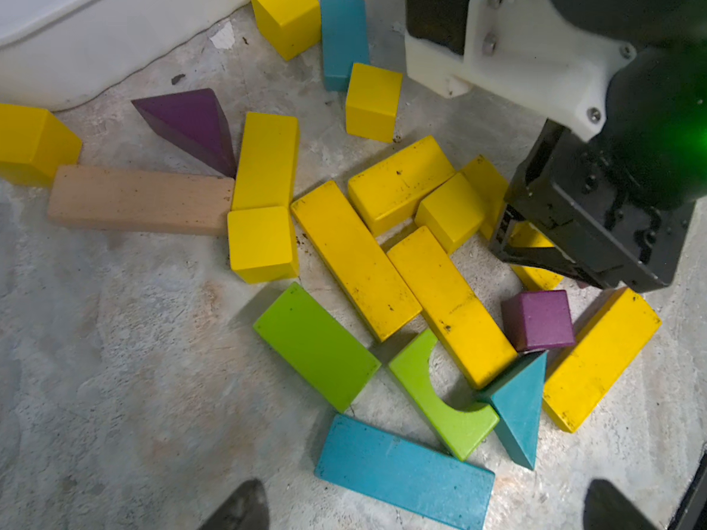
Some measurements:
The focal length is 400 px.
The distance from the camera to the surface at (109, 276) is 24 cm.
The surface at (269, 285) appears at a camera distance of 24 cm.
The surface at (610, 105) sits 14 cm from the camera.
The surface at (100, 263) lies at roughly 25 cm from the camera.
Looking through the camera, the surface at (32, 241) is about 25 cm away.
